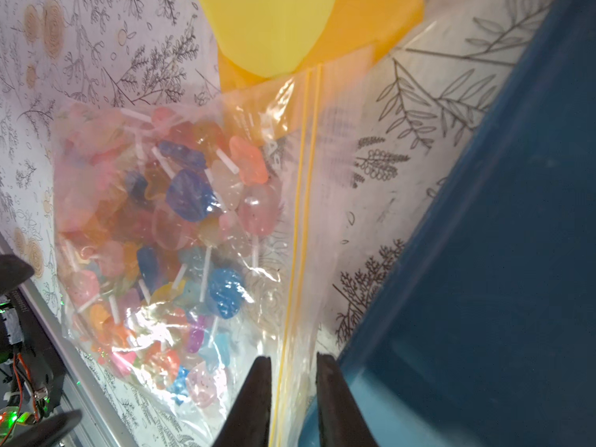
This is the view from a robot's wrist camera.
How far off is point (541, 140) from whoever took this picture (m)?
0.074 metres
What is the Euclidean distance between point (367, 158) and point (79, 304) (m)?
0.189 metres
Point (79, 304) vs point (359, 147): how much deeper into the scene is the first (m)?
0.062 metres
